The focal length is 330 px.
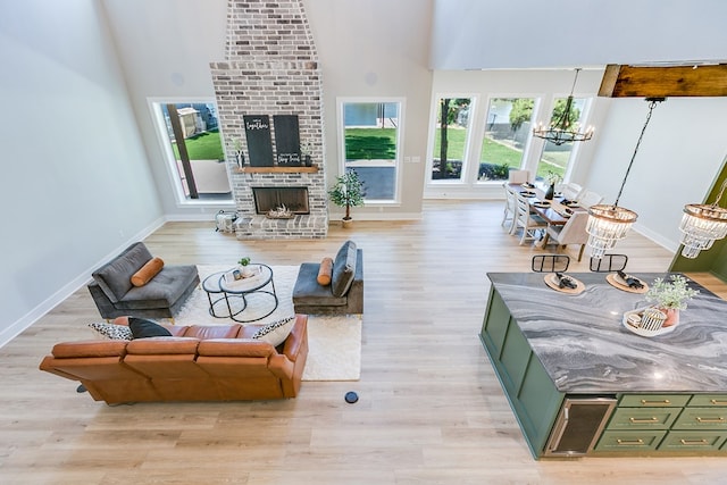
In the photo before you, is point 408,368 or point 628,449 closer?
point 628,449

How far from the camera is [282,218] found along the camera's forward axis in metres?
7.12

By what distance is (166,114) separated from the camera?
23.1ft

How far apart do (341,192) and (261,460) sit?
214 inches

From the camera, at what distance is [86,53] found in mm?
5625

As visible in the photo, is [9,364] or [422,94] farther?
[422,94]

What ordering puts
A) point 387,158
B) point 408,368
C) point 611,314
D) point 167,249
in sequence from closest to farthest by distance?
1. point 611,314
2. point 408,368
3. point 167,249
4. point 387,158

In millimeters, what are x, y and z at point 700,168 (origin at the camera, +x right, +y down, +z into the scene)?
(6193, -1358, 6039)

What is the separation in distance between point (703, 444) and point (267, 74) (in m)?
7.75

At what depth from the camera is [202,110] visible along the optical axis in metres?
7.11

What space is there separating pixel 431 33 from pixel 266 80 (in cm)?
327

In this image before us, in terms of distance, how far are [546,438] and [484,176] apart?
7581 mm

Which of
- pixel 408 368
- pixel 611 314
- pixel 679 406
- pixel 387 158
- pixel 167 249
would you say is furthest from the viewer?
pixel 387 158

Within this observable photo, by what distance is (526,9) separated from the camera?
3.17 meters

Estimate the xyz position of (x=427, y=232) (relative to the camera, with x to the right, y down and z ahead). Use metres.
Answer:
(1.44, -0.23, 7.39)

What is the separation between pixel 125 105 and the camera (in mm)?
6570

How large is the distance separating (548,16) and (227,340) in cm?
412

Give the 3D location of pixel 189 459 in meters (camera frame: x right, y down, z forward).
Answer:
(-1.61, 2.01, 3.04)

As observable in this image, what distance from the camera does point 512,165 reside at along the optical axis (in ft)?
30.2

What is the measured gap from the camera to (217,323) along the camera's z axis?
4.64 metres

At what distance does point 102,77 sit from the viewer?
19.6 ft

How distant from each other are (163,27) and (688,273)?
422 inches

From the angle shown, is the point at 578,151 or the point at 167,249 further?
the point at 578,151
